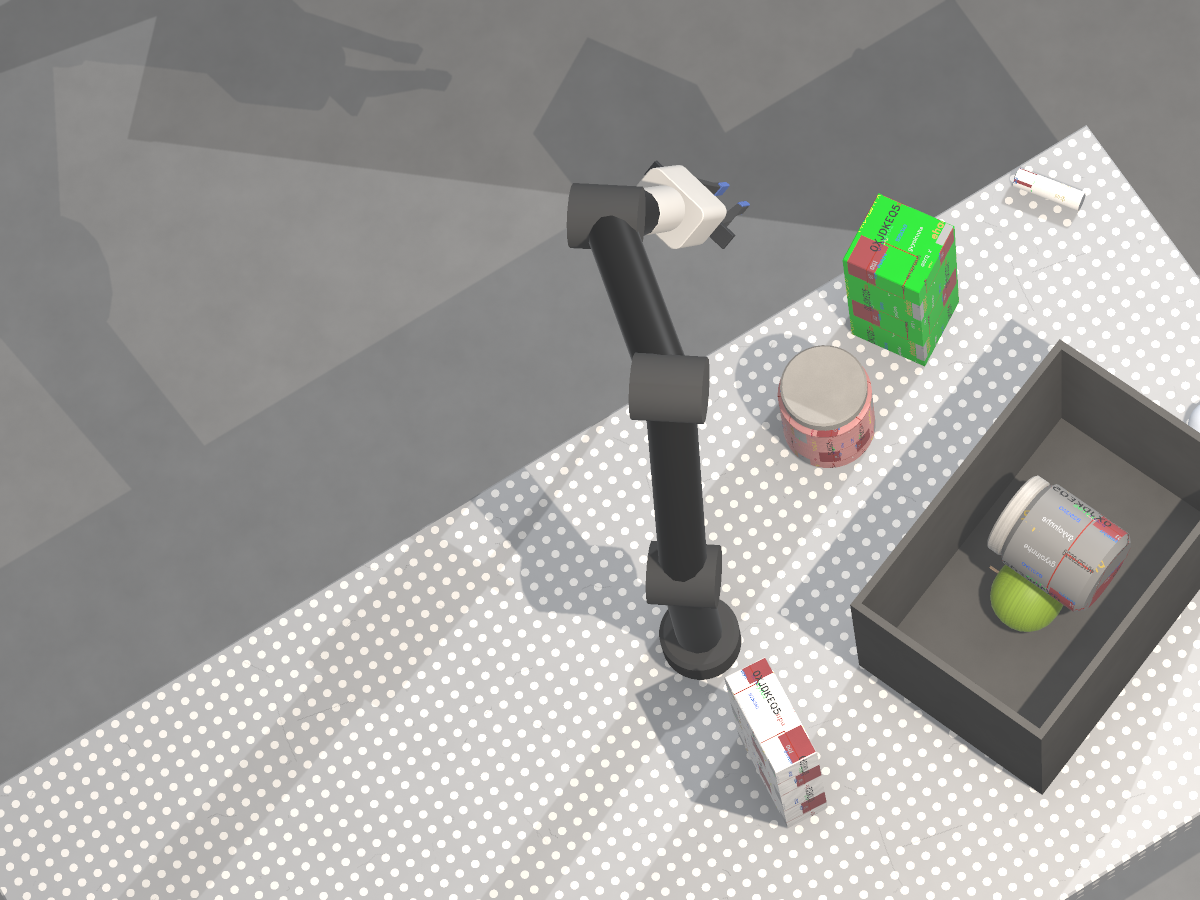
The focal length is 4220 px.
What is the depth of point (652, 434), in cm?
341.8
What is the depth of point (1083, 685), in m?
3.54
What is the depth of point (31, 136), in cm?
481.4
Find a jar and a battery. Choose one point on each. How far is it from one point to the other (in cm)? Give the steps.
Jar: at (1059, 543), depth: about 361.0 cm
Battery: at (1049, 189), depth: about 386.2 cm
Offset across the image: about 31.9 cm
Depth offset = 386.2 - 361.0 = 25.2 cm
Total distance = sqrt(offset across the image^2 + depth offset^2) = sqrt(31.9^2 + 25.2^2) = 40.7 cm
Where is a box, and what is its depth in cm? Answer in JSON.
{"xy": [776, 742], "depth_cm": 354.2}
